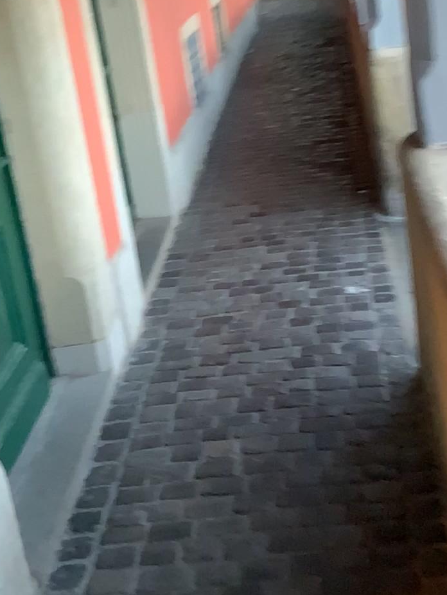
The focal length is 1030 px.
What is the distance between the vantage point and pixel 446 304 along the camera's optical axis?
70.8 inches

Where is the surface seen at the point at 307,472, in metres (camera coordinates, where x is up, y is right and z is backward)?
(-0.44, 0.21, -2.64)

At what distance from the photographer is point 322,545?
235cm

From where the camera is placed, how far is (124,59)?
452 cm

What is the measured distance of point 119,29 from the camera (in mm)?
4491

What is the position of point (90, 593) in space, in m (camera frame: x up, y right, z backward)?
(-0.64, -0.29, -2.33)

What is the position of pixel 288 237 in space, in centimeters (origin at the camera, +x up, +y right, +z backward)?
(26, 28, -440)

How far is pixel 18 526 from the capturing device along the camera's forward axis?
2.51 metres

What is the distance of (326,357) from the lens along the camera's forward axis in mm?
3254

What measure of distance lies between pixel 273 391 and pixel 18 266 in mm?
853

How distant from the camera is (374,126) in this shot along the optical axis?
4545 millimetres

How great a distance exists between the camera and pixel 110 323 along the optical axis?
3369 millimetres

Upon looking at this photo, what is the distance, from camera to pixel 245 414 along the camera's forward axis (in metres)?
2.98
